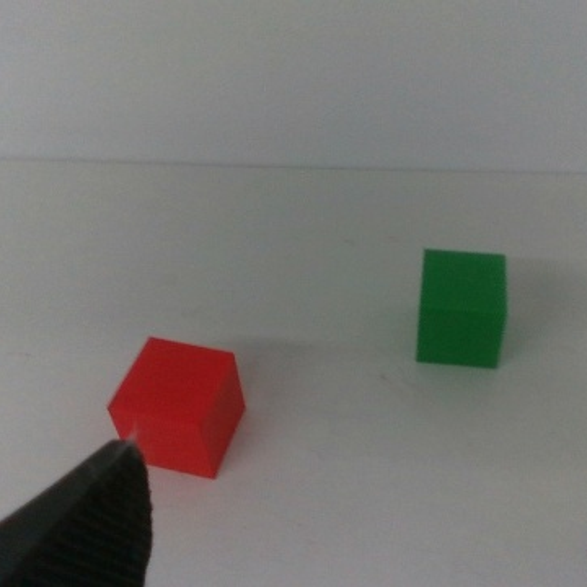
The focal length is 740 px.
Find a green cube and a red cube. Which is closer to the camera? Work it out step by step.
Green cube: pixel (462, 315), depth ≈ 42.6 cm
Red cube: pixel (176, 406), depth ≈ 38.5 cm
Comparison: 38.5 < 42.6
Closer: red cube
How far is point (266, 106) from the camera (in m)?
0.584
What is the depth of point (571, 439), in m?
0.420
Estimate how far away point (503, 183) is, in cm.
59.4
